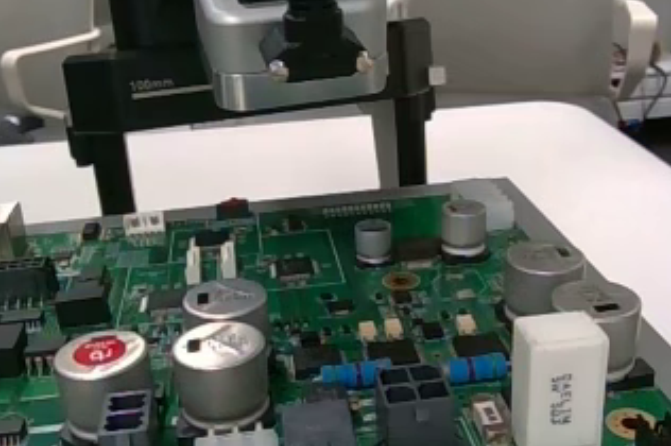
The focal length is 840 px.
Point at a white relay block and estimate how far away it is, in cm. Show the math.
Pixel: (559, 374)
Edges: (512, 388), (604, 388)
Size in the image = 604 - 512 = 92 px
Real size ~ 1.6 cm
Depth = focal length * real size / size in the image = 840 * 1.6 / 92 = 14.6 cm
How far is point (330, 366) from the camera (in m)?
0.18
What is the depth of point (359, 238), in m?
0.22
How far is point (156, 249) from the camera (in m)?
0.24
